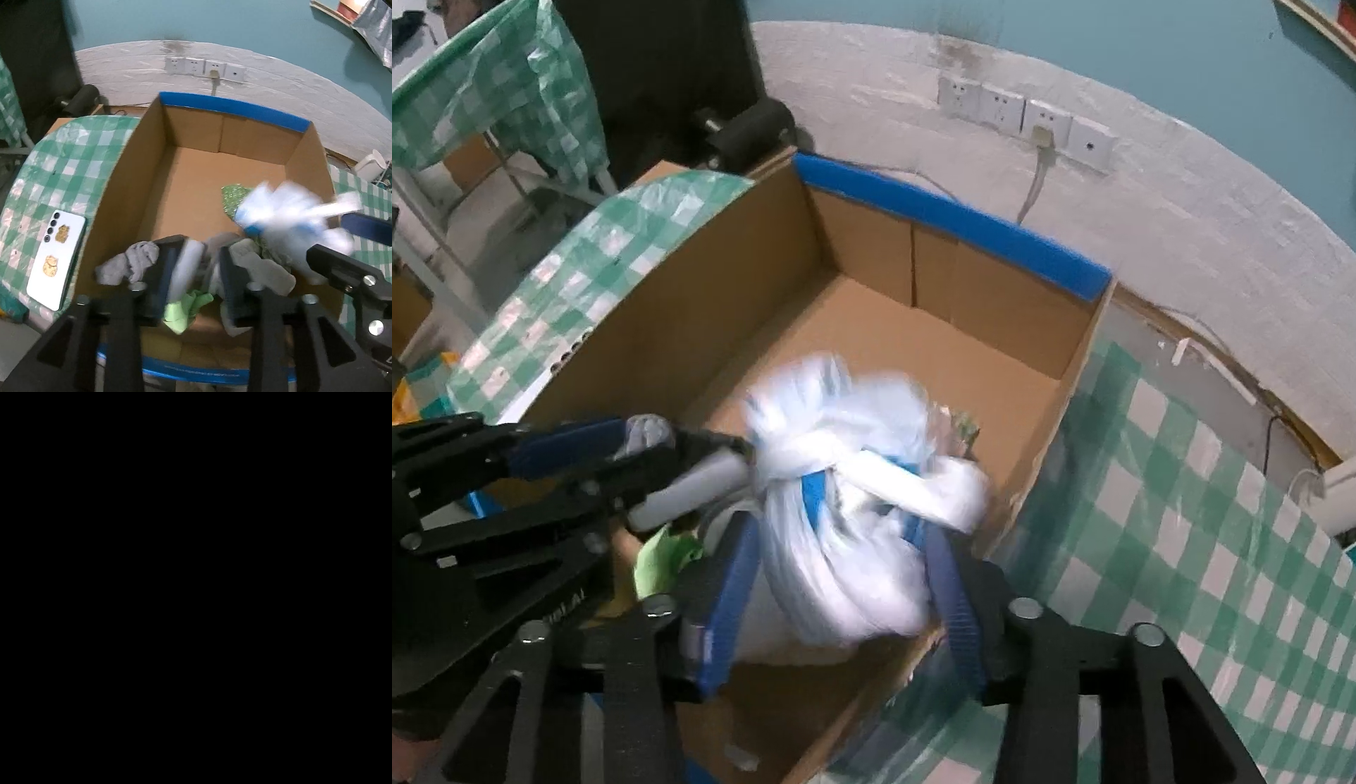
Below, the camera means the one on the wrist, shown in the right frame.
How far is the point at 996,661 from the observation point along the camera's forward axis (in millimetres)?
64

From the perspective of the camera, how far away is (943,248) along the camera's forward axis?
0.855ft

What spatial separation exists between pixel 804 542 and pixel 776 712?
0.527ft

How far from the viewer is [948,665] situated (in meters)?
0.21

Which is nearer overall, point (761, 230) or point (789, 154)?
point (761, 230)

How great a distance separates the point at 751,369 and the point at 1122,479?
271mm

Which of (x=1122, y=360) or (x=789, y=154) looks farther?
(x=789, y=154)

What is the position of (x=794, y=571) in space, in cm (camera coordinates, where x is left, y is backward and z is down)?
(2.4, -12.3, 5.4)

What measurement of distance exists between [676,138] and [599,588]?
104.2cm

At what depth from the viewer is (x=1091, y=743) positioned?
18.0 centimetres

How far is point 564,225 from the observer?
103.6 cm

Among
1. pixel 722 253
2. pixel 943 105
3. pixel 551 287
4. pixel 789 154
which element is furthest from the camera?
pixel 789 154

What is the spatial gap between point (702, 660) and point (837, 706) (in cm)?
19.0

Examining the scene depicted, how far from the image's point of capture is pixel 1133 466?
0.823 feet

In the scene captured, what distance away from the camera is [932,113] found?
0.74 meters

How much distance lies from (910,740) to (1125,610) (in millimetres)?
153

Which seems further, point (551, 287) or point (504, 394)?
point (551, 287)

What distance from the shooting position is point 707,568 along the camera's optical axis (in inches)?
3.37

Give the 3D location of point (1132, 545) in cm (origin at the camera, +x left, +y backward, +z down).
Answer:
(-16.9, -23.3, 9.5)

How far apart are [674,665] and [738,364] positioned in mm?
276

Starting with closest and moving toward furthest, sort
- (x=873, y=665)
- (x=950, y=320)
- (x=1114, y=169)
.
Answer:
(x=873, y=665) → (x=950, y=320) → (x=1114, y=169)

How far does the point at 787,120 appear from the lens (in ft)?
2.88

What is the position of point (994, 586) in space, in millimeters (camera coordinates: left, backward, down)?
(-27, -85, 42)
